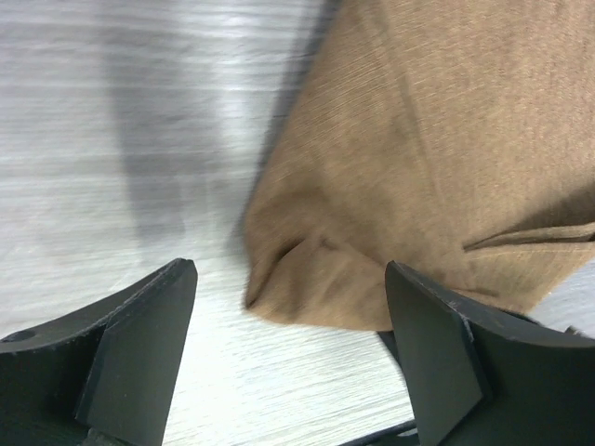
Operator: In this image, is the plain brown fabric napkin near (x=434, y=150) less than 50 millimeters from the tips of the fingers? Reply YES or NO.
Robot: NO.
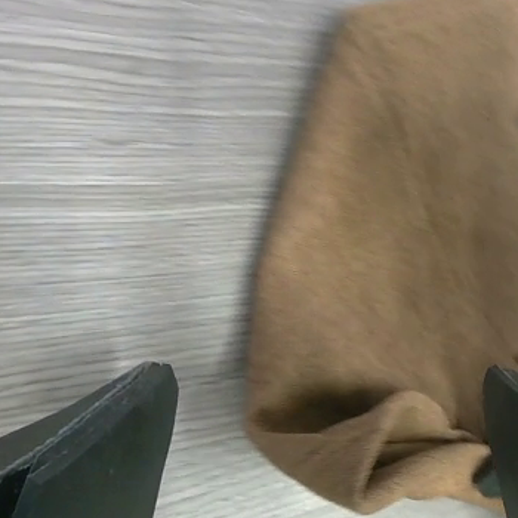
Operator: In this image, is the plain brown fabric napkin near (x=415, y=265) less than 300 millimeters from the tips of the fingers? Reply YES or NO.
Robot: YES.
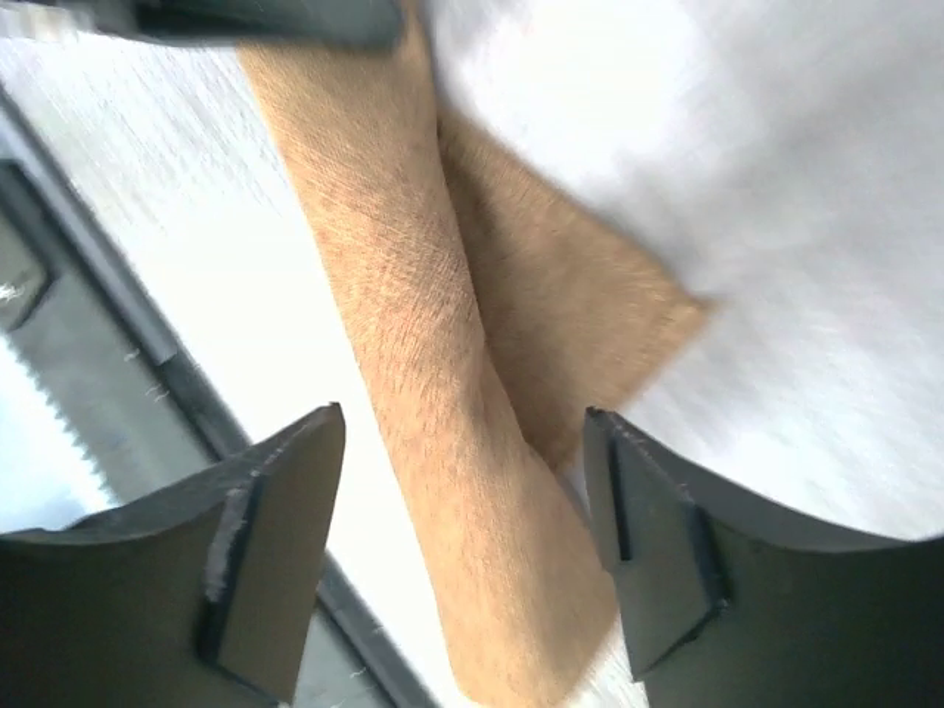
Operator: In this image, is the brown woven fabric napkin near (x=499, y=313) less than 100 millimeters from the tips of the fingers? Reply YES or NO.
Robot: YES.
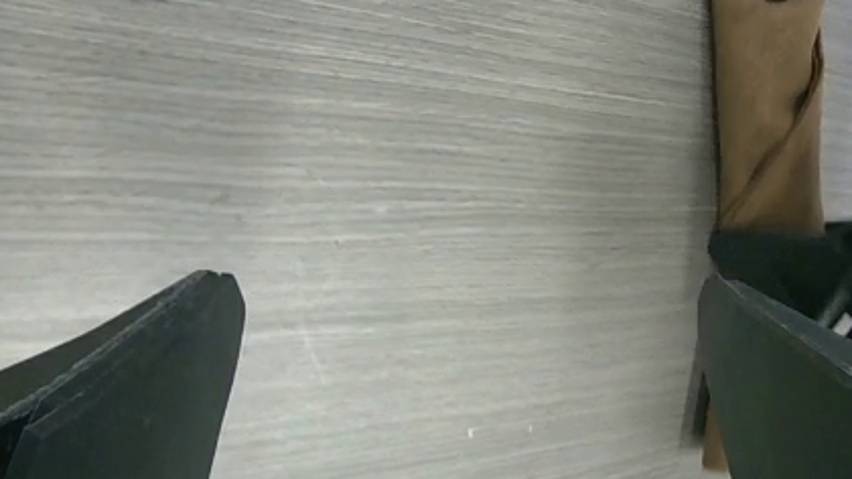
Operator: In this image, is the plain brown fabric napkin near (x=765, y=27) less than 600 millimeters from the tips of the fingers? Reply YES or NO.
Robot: YES.
